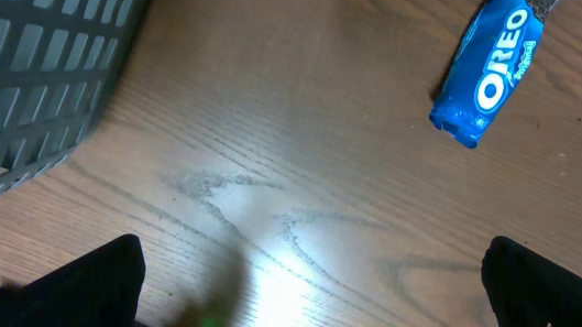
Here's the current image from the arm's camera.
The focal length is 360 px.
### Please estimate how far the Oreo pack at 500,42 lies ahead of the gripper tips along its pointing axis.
22.3 centimeters

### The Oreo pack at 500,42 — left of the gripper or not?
no

